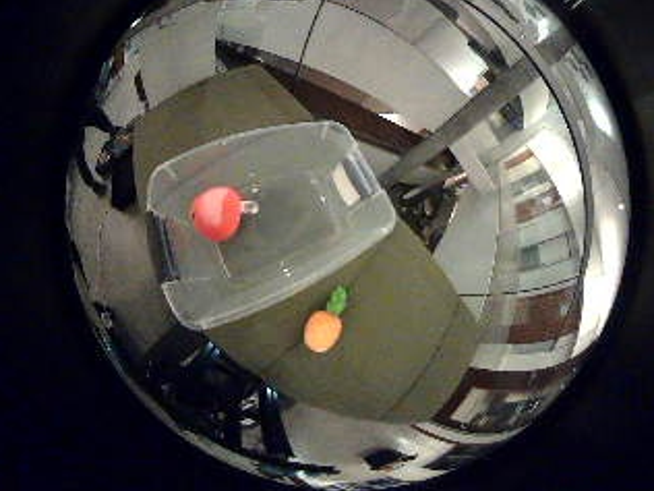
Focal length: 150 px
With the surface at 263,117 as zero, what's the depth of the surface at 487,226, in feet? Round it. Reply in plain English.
6 feet farther.

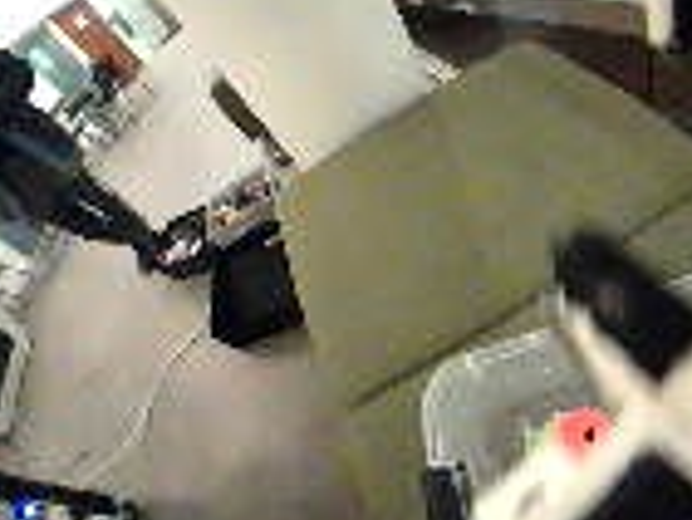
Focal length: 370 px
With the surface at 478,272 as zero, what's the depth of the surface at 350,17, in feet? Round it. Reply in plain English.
1 foot farther.

